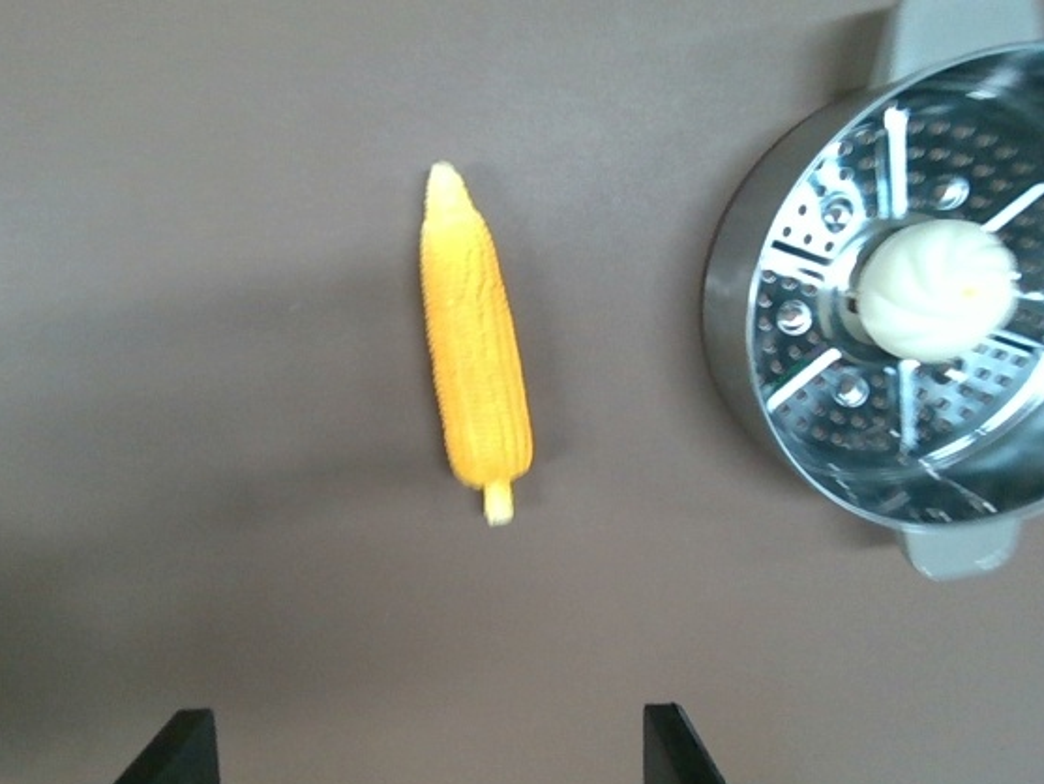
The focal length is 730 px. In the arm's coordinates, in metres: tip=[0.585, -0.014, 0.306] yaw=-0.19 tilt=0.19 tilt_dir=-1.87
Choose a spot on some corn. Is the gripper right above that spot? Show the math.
Corn: at (469, 327)
Where the gripper would land: (466, 417)
Error right in the image ≈ 0.002 m
Error up in the image ≈ 0.052 m
Image right, in the arm's axes = (cos(yaw), sin(yaw)) = (cos(-0.19), sin(-0.19)) = (0.982, -0.189)
Image up, in the arm's axes = (-sin(yaw), cos(yaw)) = (0.189, 0.982)
Move = error right · image right + error up · image up = 0.002 · (0.982, -0.189) + 0.052 · (0.189, 0.982) = (0.012, 0.051) m
Goal = tip + move = (0.585, -0.014) + (0.012, 0.051) = (0.597, 0.037) m
Length of the move = √(0.012² + 0.051²) = 0.052 m
Lined up (within 0.02 m)? 0.052 ≥ 0.02, so no
